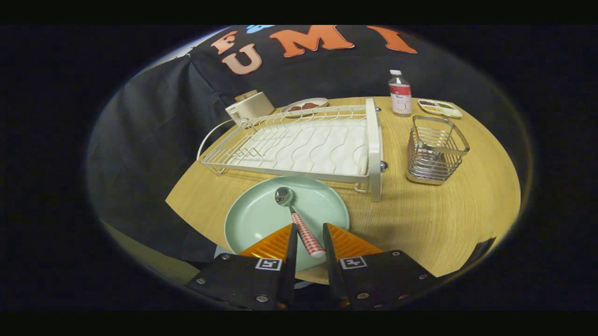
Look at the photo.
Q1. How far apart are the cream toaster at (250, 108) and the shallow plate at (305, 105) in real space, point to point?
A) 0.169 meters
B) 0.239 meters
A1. B) 0.239 meters

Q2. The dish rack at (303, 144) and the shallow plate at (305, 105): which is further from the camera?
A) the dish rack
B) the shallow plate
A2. B) the shallow plate

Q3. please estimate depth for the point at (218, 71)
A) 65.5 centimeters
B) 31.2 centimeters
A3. A) 65.5 centimeters

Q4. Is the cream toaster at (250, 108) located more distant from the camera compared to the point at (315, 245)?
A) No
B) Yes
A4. B) Yes

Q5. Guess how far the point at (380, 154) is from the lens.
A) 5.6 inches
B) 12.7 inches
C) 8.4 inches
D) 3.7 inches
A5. A) 5.6 inches

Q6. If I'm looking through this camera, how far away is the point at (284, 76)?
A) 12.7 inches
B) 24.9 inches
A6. B) 24.9 inches

